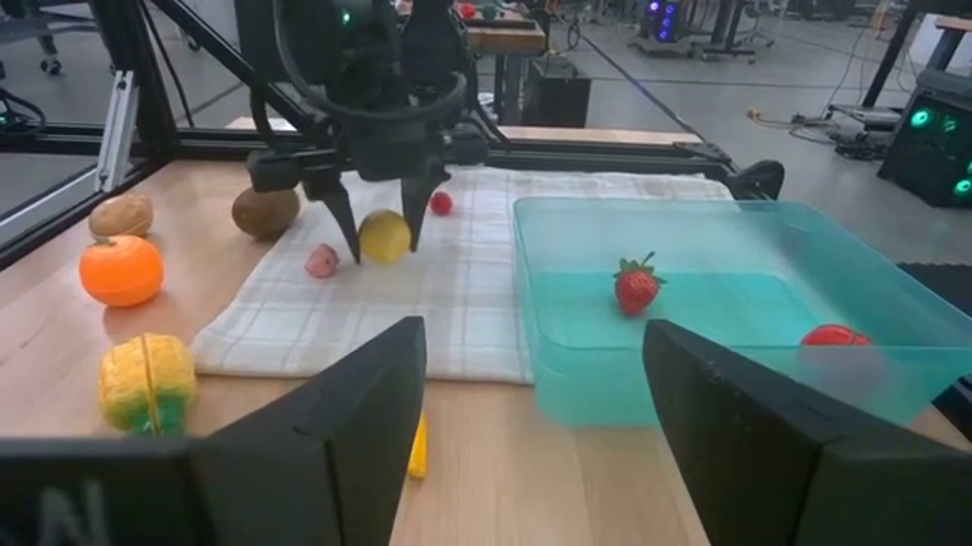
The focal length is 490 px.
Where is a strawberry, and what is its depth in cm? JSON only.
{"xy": [635, 281], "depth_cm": 37.8}
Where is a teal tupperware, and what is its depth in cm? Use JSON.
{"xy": [764, 267], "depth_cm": 44.3}
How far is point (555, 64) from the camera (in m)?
2.546
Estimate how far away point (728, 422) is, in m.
0.075
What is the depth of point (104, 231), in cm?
43.7
